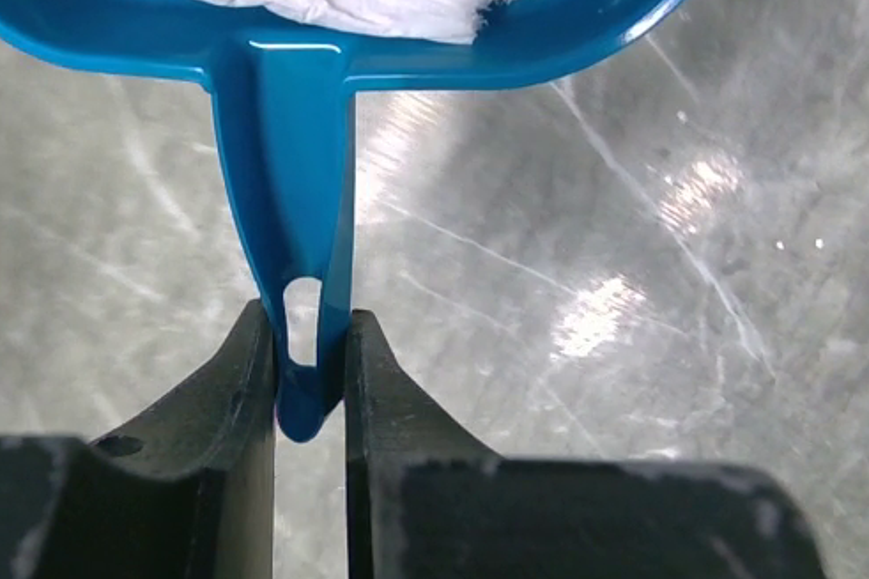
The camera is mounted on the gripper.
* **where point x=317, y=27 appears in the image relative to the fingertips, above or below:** above
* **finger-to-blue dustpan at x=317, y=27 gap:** 6.7cm
